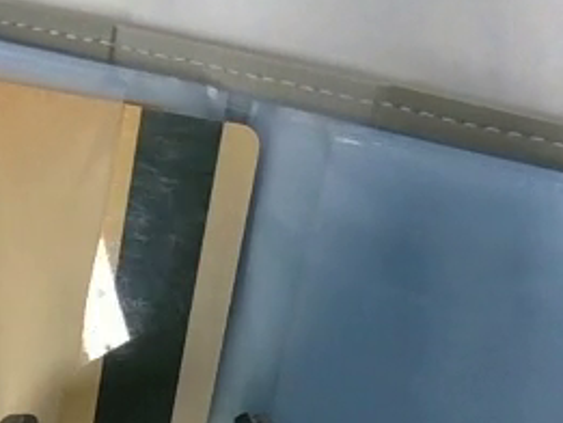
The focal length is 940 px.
3D distance between the spot at (124, 262) and the spot at (145, 134): 2.0 centimetres
distance from camera to the spot at (145, 134): 14.4 centimetres
the spot at (31, 219) camera range: 14.8 centimetres
3D dist the spot at (31, 219) to the spot at (61, 52): 2.8 centimetres
distance the spot at (335, 374) to the spot at (221, 214): 3.0 centimetres
the spot at (124, 262) distance from lens: 14.5 centimetres
